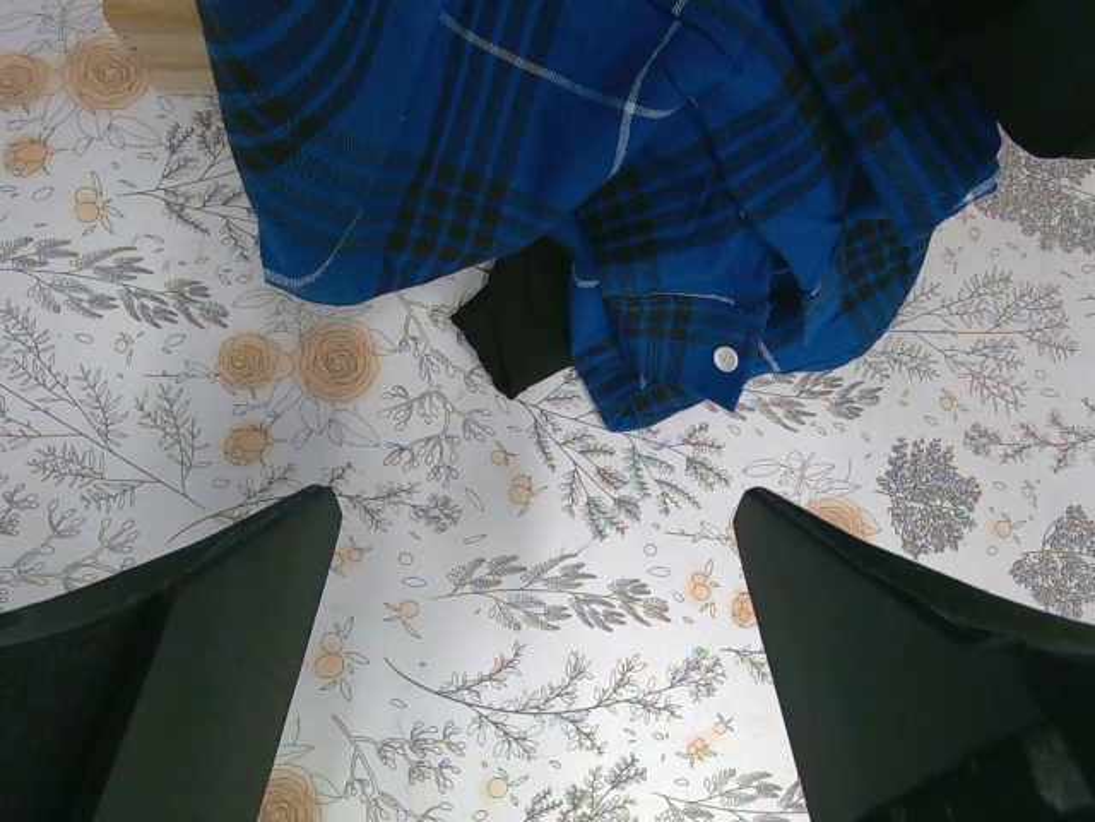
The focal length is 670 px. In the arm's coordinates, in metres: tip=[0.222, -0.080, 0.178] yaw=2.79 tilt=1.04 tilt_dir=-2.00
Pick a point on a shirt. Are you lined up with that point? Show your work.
Shirt: at (746, 166)
Where the gripper would land if lowered vertically: (489, 516)
Gap right in the picture ≈ 0.078 m
Gap up in the picture ≈ 0.117 m
Picture right, in the arm's axes = (cos(yaw), sin(yaw)) = (cos(2.79), sin(2.79)) = (-0.939, 0.344)
Picture up, in the arm's axes = (-sin(yaw), cos(yaw)) = (-0.344, -0.939)
Move = gap right × picture right + gap up × picture up = 0.078 × (-0.939, 0.344) + 0.117 × (-0.344, -0.939) = (-0.113, -0.083) m
Goal = tip + move = (0.222, -0.080) + (-0.113, -0.083) = (0.109, -0.163) m
Distance to move = √((-0.113)² + (-0.083)²) = 0.140 m
Lined up (within 0.02 m)? 0.140 ≥ 0.02, so no
